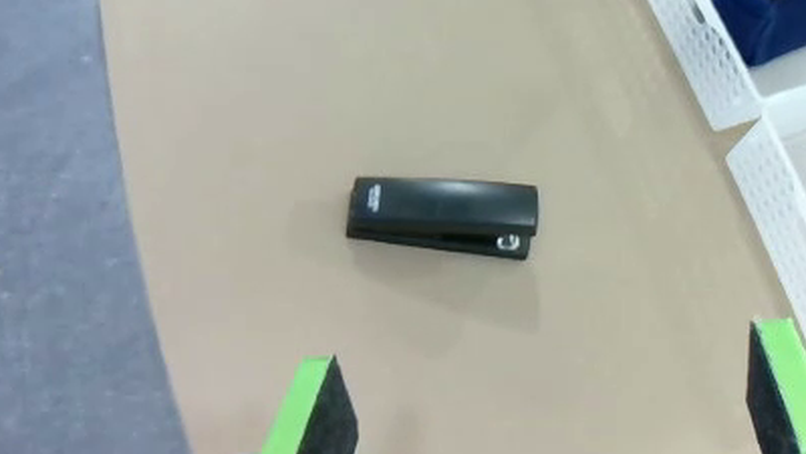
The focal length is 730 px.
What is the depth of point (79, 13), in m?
1.42
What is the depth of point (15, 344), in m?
1.12
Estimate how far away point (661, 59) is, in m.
0.58
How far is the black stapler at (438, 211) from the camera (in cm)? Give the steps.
Actual size ≈ 11.0 cm
Edges: (352, 201), (536, 224)
Size in the image = √((536 - 352)² + (224 - 201)²) = 185 px
Depth = focal length × actual size / size in the image = 730 × 11.0 / 185 = 43.4 cm
